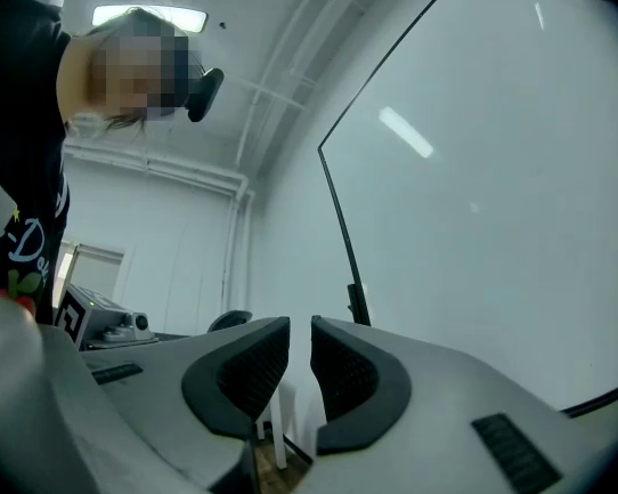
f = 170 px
Is point (161,164) farther from the camera than point (341,105), or is it the other way around? -> Point (161,164) is farther.
Is point (162,130) farther from the camera than point (436,233), or is it the other way around? -> Point (162,130) is farther.
Is point (226,98) farther from the camera than point (253,177), or is it the other way around? -> Point (253,177) is farther.
Camera-to-point (309,143) range? (Unit: metres) -> I'd say 1.44 m.
What is the direct line distance between point (436,233) and point (309,143)? (Unit: metres) -> Close to 1.54 m.
